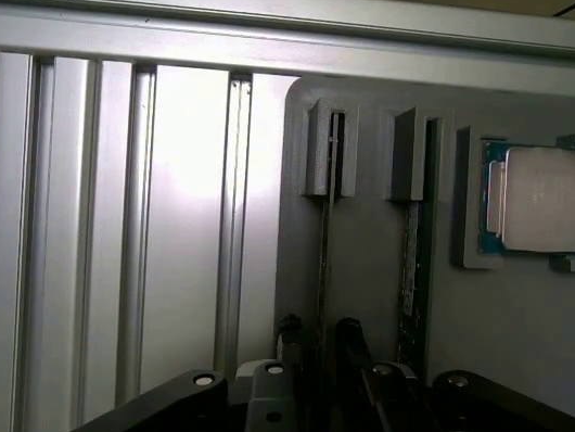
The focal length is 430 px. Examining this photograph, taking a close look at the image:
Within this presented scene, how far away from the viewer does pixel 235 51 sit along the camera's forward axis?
0.570 feet

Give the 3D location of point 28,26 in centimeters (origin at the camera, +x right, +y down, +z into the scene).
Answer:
(-10.2, -7.4, 16.3)

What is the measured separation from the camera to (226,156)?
17.7 centimetres

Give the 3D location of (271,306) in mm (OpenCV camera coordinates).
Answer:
(-7, 37, 178)

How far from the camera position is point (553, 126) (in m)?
0.185

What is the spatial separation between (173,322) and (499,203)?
140 mm

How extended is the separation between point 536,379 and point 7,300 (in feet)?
0.733

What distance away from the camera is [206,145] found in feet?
0.573

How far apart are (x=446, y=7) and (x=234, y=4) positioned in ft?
0.299

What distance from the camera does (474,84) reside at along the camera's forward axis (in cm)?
18.6

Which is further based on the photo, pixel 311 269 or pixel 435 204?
pixel 311 269

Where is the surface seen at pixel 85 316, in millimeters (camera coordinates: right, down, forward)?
(-81, 40, 171)

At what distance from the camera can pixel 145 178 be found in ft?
0.570

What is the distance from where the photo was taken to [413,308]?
165 millimetres

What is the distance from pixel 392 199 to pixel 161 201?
0.309 ft

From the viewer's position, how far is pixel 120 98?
170 mm

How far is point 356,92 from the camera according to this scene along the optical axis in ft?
0.580

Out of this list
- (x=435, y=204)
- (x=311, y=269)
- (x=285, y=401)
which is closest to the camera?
(x=285, y=401)

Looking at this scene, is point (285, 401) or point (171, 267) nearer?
point (285, 401)

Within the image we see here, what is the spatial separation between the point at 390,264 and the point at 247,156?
0.243ft

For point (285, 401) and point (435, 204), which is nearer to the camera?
point (285, 401)

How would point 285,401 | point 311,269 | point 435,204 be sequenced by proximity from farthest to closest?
point 311,269 → point 435,204 → point 285,401

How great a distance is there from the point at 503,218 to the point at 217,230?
4.53 inches
